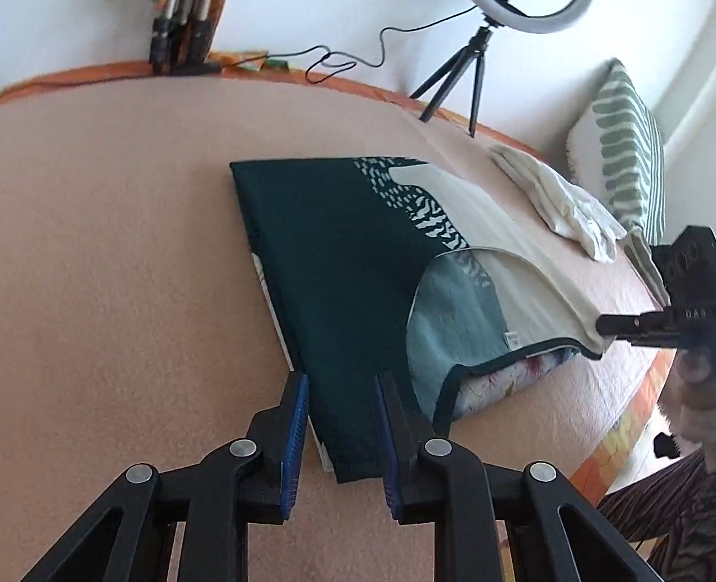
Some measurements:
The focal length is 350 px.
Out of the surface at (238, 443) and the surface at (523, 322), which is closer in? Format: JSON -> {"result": "surface at (238, 443)"}
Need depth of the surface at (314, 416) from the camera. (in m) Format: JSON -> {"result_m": 0.15}
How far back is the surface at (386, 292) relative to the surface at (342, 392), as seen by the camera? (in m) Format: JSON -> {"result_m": 0.04}
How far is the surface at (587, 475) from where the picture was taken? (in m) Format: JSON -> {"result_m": 0.20}
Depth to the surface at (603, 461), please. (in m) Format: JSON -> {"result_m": 0.22}
